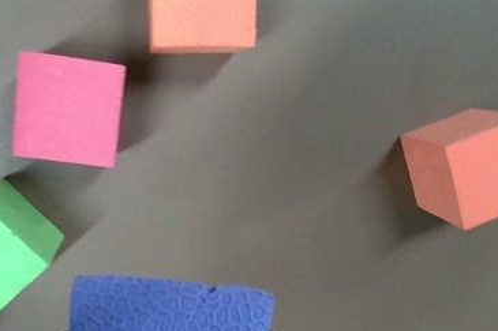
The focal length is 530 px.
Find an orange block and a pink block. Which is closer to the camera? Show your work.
Orange block: at (471, 160), depth: about 33.6 cm
Pink block: at (67, 97), depth: about 30.3 cm
Compare the depths: 30.3 < 33.6
Closer: pink block
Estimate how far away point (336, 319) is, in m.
0.42
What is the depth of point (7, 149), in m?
0.36
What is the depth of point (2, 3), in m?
0.34
